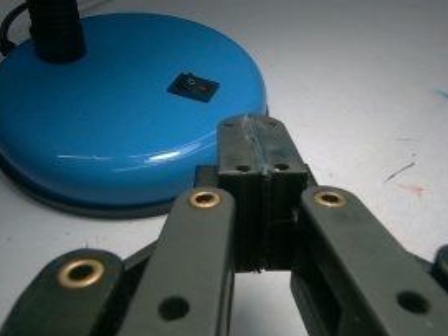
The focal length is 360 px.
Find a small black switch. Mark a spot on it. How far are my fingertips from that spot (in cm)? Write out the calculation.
Where the fingertips would meet: at (244, 153), depth ~ 10.8 cm
Small black switch: at (190, 86), depth ~ 17.2 cm
Ahead = object depth - fingertip depth = 17.2 - 10.8 = 6.4 cm
Right of the fingertips ~ -2.3 cm
Down from the fingertips ~ -3.5 cm
Total distance = sqrt(ahead**2 + right**2 + down**2) = sqrt(6.4**2 + (-2.3)**2 + (-3.5)**2) = 7.6 cm
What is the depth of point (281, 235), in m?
0.08
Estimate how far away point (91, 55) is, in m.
0.19
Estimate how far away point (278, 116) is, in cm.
20.5
